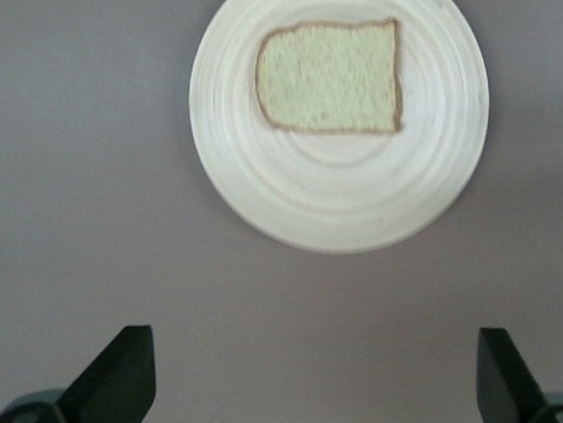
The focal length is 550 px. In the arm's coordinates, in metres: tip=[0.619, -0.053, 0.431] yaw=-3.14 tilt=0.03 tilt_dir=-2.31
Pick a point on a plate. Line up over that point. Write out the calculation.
Plate: at (332, 196)
Going straight down, the gripper lands at: (333, 184)
Offset right in the image: about -0.001 m
Offset up in the image: about -0.013 m
Image right, in the arm's axes = (cos(yaw), sin(yaw)) = (cos(-3.14), sin(-3.14)) = (-1.000, -0.002)
Image up, in the arm's axes = (-sin(yaw), cos(yaw)) = (0.002, -1.000)
Move = offset right * image right + offset up * image up = -0.001 * (-1.000, -0.002) + (-0.013) * (0.002, -1.000) = (0.001, 0.013) m
Goal = tip + move = (0.619, -0.053) + (0.001, 0.013) = (0.620, -0.040) m
Length of the move = sqrt(0.001^2 + 0.013^2) = 0.013 m
Lined up before the move (within 0.02 m)? 0.013 < 0.02, so yes
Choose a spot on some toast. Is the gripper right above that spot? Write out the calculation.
Toast: at (329, 74)
Going straight down, the gripper lands at: (333, 184)
Offset right in the image: about -0.001 m
Offset up in the image: about 0.115 m
Image right, in the arm's axes = (cos(yaw), sin(yaw)) = (cos(-3.14), sin(-3.14)) = (-1.000, -0.002)
Image up, in the arm's axes = (-sin(yaw), cos(yaw)) = (0.002, -1.000)
Move = offset right * image right + offset up * image up = -0.001 * (-1.000, -0.002) + 0.115 * (0.002, -1.000) = (0.001, -0.115) m
Goal = tip + move = (0.619, -0.053) + (0.001, -0.115) = (0.620, -0.168) m
Length of the move = sqrt(0.001^2 + (-0.115)^2) = 0.115 m
Lined up (within 0.02 m)? 0.115 >= 0.02, so no
